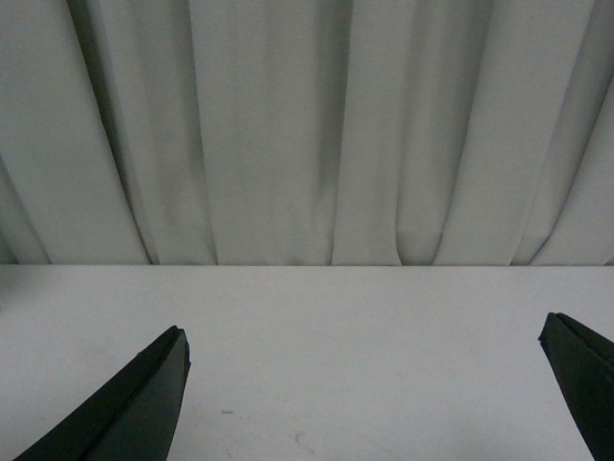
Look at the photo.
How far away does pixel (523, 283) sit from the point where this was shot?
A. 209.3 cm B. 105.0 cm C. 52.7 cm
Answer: C. 52.7 cm
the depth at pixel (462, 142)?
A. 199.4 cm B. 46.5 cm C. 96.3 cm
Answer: B. 46.5 cm
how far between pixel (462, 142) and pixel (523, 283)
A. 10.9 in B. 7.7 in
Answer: B. 7.7 in
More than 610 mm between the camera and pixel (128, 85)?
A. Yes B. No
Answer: B. No
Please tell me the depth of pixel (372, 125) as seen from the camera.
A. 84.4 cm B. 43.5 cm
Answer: B. 43.5 cm
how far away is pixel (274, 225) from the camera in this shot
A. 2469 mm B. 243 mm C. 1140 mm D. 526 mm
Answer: D. 526 mm
